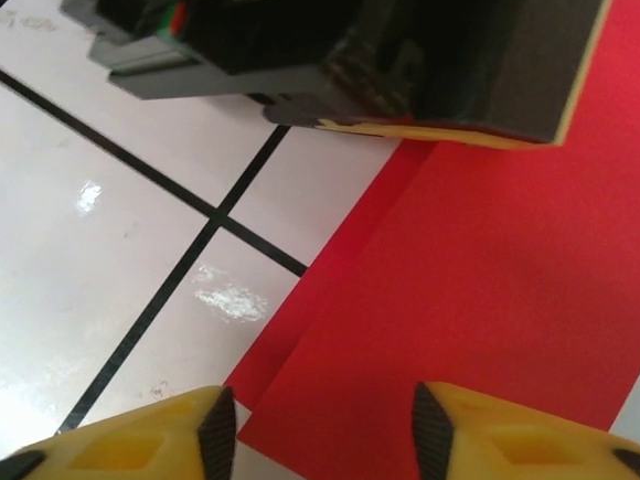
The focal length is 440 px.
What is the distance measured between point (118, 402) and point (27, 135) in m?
0.08

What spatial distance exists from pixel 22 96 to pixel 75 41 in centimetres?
2.4

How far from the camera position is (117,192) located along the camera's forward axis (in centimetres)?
12.9

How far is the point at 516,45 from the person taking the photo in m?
0.06

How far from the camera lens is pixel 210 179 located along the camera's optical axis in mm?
132

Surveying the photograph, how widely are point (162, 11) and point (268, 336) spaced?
0.09 metres

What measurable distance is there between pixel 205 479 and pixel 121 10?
2.99 inches

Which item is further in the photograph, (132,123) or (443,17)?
(132,123)

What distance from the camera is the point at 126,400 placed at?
118 mm

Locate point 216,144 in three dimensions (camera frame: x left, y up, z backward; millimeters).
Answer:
(32, 30, -135)

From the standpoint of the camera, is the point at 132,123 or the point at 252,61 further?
the point at 132,123

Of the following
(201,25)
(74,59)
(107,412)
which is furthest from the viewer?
(74,59)

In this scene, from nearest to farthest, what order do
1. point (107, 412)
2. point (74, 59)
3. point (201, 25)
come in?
point (201, 25) < point (107, 412) < point (74, 59)

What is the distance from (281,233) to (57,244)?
6.5cm

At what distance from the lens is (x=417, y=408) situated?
89 millimetres

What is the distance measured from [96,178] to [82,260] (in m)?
0.03

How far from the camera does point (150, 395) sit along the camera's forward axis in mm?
118

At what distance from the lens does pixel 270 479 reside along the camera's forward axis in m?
0.12

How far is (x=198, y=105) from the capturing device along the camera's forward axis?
0.14 metres

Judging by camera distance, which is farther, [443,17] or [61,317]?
[61,317]

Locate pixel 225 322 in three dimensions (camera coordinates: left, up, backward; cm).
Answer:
(2.7, -2.4, -12.4)

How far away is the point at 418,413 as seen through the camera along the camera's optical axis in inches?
3.46

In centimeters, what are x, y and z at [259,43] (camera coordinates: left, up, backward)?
(0.9, 2.8, -6.2)
